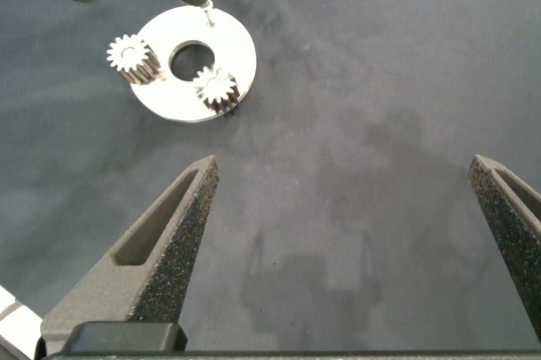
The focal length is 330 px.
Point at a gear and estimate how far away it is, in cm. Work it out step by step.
Position in the image: (131, 58)
Edge pixels: (120, 74), (147, 44)
Apparent span = √((147 − 120)² + (74 − 44)²) = 40 px
Physical span ≈ 4.1 cm
Depth = focal length × physical span ÷ apparent span = 330 × 4.1 ÷ 40 = 33.8 cm
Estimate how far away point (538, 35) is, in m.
0.382
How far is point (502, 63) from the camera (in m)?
0.373
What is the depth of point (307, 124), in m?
0.351
